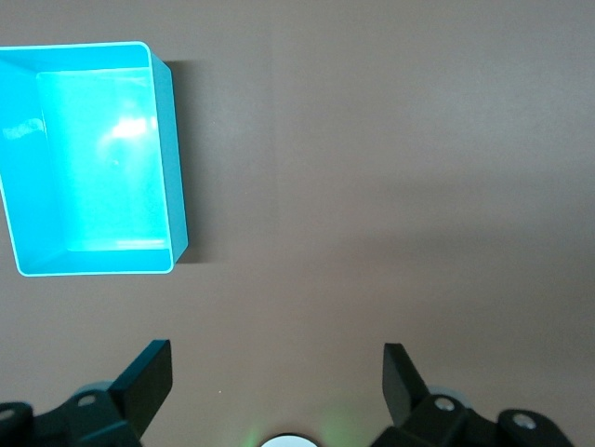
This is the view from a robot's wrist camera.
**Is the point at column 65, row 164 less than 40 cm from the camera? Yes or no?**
No.

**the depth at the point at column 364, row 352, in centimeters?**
67.3 cm.

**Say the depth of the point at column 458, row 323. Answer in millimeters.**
657 mm.

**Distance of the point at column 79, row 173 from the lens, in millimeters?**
611 mm.

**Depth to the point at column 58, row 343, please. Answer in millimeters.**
680 mm.

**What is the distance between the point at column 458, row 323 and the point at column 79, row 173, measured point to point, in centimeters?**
72.1 cm.

